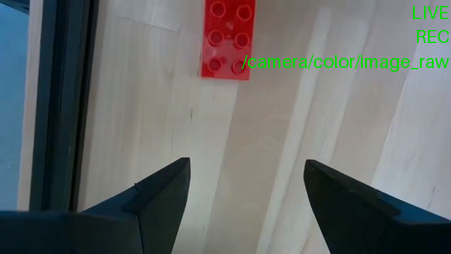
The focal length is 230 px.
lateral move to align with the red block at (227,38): 1.1 centimetres to the left
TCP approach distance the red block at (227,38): 5.6 centimetres
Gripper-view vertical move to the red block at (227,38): up
